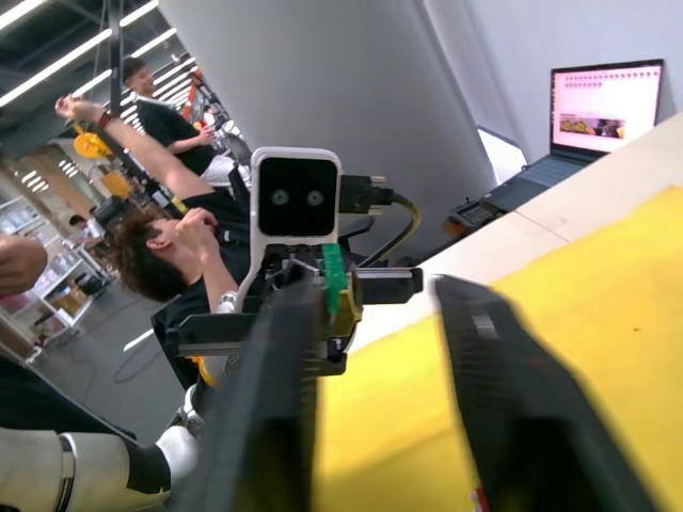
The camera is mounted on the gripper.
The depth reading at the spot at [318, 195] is 0.225 m.
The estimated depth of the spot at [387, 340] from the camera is 0.513 m.
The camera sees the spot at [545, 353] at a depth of 0.069 m.
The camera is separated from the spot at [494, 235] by 0.612 m.
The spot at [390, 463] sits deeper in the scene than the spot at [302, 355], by 0.297 m.
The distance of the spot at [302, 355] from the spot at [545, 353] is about 0.040 m.
